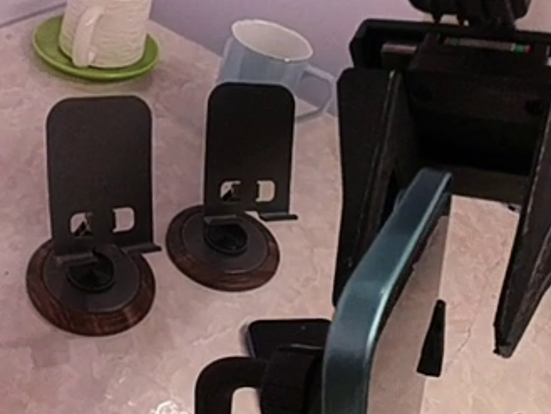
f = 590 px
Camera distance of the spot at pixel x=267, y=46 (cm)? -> 57.6 cm
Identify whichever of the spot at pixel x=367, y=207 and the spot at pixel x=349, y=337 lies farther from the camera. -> the spot at pixel x=367, y=207
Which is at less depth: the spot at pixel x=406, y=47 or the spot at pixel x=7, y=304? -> the spot at pixel x=406, y=47
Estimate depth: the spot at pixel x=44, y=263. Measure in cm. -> 40.1 cm
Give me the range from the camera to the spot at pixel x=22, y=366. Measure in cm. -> 34.4 cm
